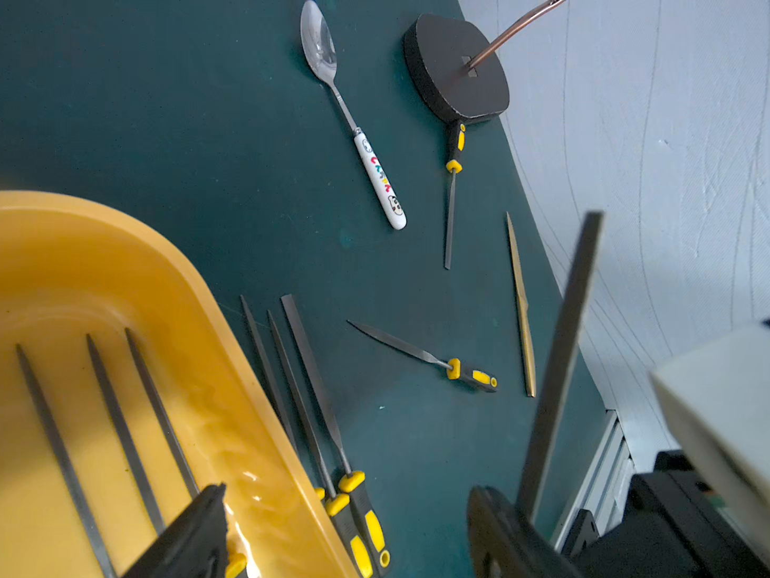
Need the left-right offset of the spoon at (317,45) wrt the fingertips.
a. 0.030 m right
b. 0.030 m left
b.
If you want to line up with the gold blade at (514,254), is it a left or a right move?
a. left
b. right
b.
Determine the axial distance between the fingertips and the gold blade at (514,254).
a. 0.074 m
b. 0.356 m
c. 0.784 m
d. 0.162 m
b.
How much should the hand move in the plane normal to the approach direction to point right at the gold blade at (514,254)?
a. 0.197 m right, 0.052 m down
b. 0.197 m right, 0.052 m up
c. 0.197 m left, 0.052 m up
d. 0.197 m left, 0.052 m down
a.
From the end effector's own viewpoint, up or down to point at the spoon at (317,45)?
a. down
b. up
b.
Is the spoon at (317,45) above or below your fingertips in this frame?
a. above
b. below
a.
